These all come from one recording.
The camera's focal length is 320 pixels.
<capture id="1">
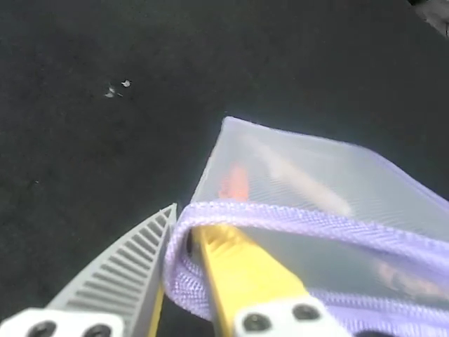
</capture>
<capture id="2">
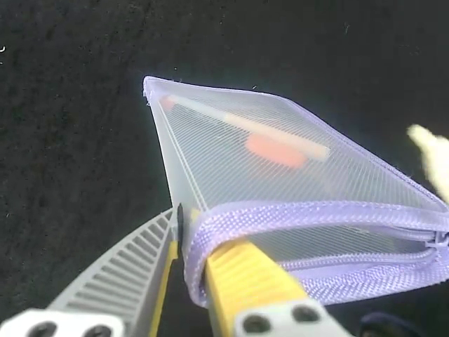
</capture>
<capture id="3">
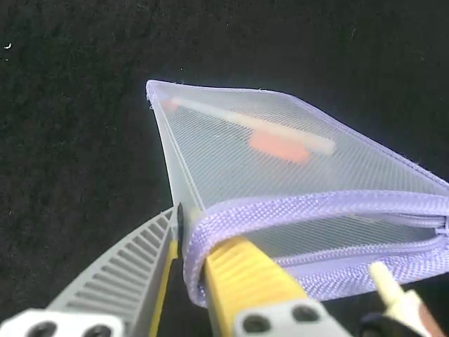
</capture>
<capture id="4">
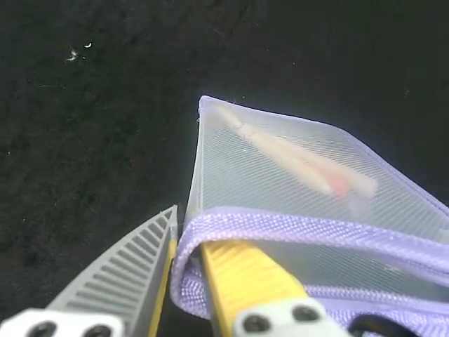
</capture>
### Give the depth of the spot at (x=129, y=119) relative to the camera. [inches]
11.1

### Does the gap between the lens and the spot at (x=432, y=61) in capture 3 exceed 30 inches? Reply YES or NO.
NO

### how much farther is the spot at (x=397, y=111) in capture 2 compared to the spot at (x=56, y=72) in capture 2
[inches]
2.2

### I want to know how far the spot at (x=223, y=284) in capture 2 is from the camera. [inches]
3.7

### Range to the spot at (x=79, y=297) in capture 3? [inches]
3.3

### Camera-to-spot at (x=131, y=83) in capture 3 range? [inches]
11.3

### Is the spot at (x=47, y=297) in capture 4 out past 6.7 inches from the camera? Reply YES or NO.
YES

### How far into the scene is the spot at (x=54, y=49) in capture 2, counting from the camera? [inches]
10.9

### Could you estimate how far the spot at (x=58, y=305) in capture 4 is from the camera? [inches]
3.1

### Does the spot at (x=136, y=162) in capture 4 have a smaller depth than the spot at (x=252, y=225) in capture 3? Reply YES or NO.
NO

